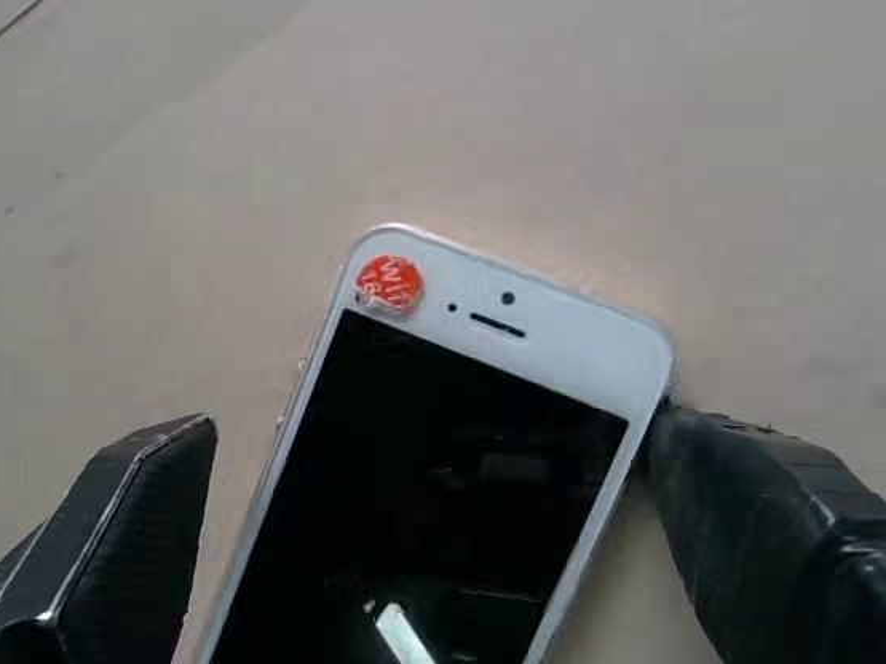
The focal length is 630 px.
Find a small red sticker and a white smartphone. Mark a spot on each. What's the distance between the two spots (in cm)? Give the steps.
Small red sticker: pixel (388, 281), depth: about 11.0 cm
White smartphone: pixel (449, 527), depth: about 10.4 cm
Gap across the image: about 4.3 cm
Depth gap = 11.0 - 10.4 = 0.6 cm
Total distance = sqrt(gap across the image^2 + depth gap^2) = sqrt(4.3^2 + 0.6^2) = 4.3 cm
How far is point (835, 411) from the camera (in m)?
0.098
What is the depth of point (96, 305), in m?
0.136
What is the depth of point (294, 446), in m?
0.113
